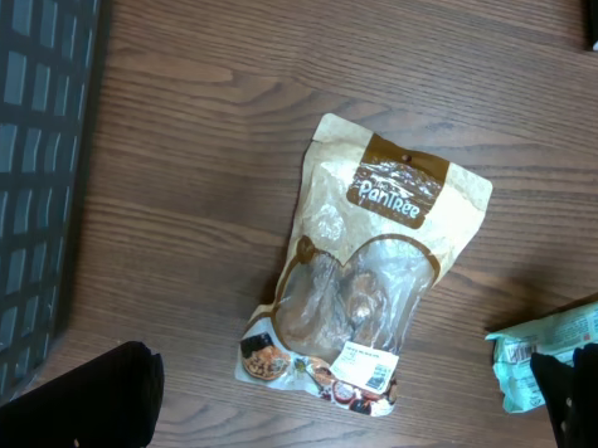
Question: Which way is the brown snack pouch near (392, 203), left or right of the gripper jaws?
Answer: It's right for the brown snack pouch near (392, 203).

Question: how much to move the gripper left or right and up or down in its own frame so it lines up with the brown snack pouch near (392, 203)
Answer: To center the brown snack pouch near (392, 203) on the tool axis, the gripper moves 32 millimeters right and 60 millimeters down.

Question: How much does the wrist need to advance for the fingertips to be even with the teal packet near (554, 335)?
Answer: 200 millimeters ahead.

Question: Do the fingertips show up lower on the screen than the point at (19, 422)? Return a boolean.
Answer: False.

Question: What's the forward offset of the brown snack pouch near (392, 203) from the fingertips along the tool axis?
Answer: The brown snack pouch near (392, 203) is 235 millimeters ahead.

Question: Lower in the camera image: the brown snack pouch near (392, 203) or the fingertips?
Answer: In the camera image, the fingertips appear lower than the brown snack pouch near (392, 203).

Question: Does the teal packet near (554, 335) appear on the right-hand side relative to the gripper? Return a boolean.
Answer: True

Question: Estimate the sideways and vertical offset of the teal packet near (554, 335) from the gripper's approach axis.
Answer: In the end effector's frame, pointing the fingers straight at the teal packet near (554, 335) calls for a shift of 173 millimeters right and 168 millimeters down.

